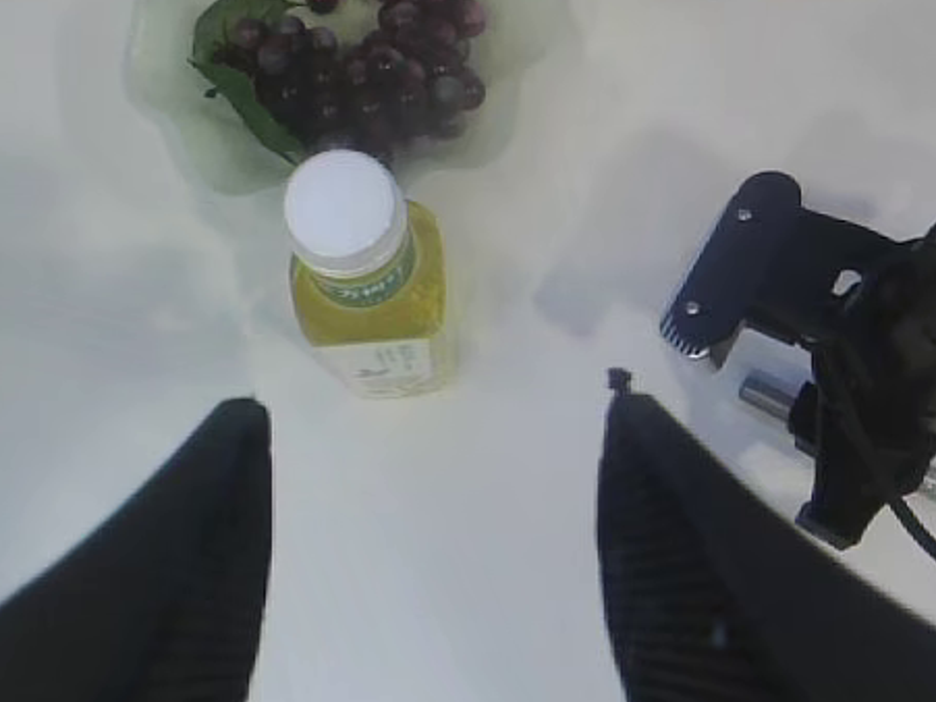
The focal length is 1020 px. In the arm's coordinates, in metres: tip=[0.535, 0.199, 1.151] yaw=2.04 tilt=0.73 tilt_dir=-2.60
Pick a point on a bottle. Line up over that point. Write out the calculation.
Bottle: at (368, 256)
Going straight down, the gripper lands at: (475, 563)
Offset right in the picture ≈ -0.031 m
Offset up in the picture ≈ 0.089 m
Picture right, in the arm's axes = (cos(yaw), sin(yaw)) = (cos(2.04), sin(2.04)) = (-0.452, 0.892)
Picture up, in the arm's axes = (-sin(yaw), cos(yaw)) = (-0.892, -0.452)
Move = offset right × picture right + offset up × picture up = -0.031 × (-0.452, 0.892) + 0.089 × (-0.892, -0.452) = (-0.065, -0.068) m
New position = tip + move = (0.535, 0.199) + (-0.065, -0.068) = (0.470, 0.131) m
Distance to move = √((-0.065)² + (-0.068)²) = 0.094 m
Lined up before the move (within 0.02 m)? 0.094 ≥ 0.02, so no
